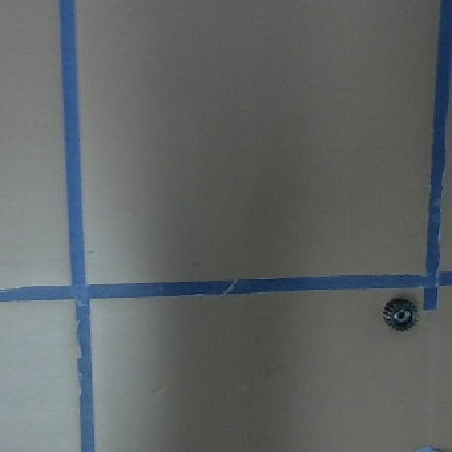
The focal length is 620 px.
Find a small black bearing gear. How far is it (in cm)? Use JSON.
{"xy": [400, 311], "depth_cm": 42.5}
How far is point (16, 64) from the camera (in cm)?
40.1
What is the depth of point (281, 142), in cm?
41.2
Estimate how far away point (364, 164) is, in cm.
41.5
